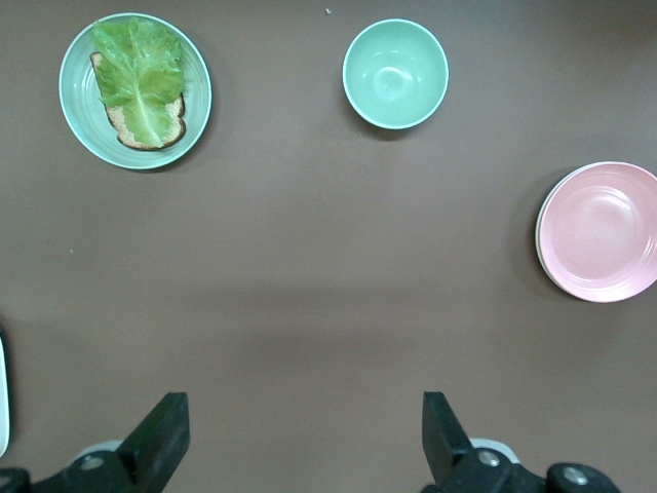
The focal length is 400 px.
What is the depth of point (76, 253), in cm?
57.1
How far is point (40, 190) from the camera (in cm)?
56.0
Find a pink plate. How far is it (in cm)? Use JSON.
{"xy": [596, 226], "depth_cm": 57.2}
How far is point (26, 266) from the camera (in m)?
0.572
